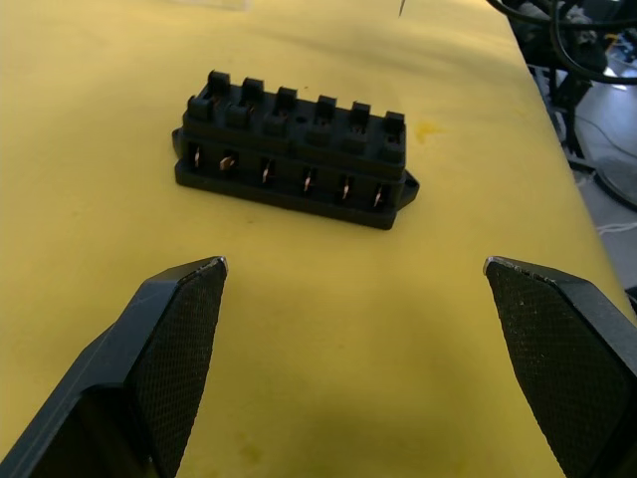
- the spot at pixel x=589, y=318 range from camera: 6.6 cm
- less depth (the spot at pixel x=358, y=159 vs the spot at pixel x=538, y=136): the spot at pixel x=358, y=159
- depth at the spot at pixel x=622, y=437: 6.0 cm
